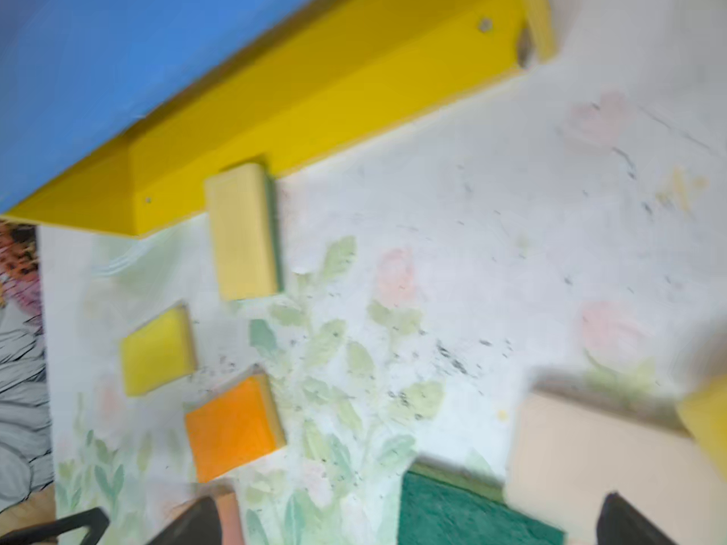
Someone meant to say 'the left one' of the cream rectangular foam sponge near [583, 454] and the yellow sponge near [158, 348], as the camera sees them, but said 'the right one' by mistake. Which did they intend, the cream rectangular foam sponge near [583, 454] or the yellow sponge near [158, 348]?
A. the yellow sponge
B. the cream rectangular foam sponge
A. the yellow sponge
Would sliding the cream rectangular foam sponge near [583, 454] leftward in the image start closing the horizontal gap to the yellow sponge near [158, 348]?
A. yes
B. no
A. yes
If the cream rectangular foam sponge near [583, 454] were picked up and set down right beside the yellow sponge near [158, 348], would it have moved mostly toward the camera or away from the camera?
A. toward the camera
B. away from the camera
B. away from the camera
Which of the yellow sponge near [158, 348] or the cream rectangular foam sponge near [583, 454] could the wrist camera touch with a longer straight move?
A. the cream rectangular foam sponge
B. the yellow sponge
B. the yellow sponge
